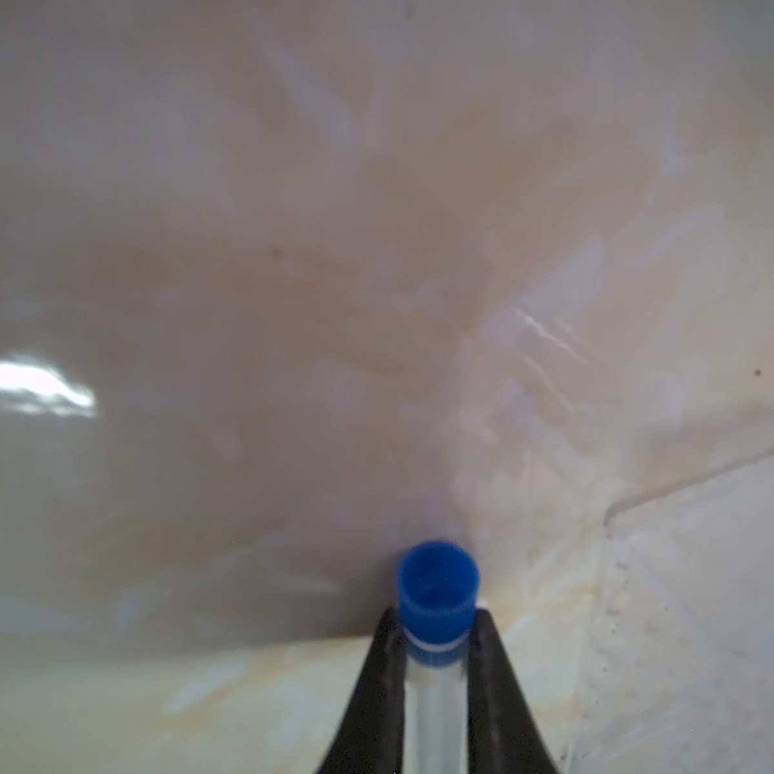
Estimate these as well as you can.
- object width the blue lid: 1.4 cm.
